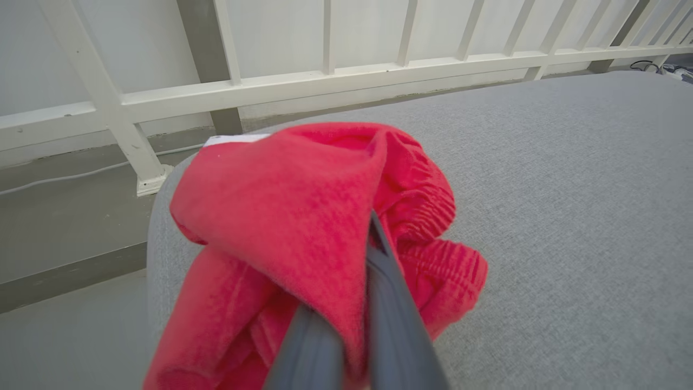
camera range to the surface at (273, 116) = 68cm.
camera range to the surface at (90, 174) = 49cm.
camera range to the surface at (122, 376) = 36cm.
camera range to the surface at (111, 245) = 47cm.
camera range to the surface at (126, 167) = 51cm.
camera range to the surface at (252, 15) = 62cm.
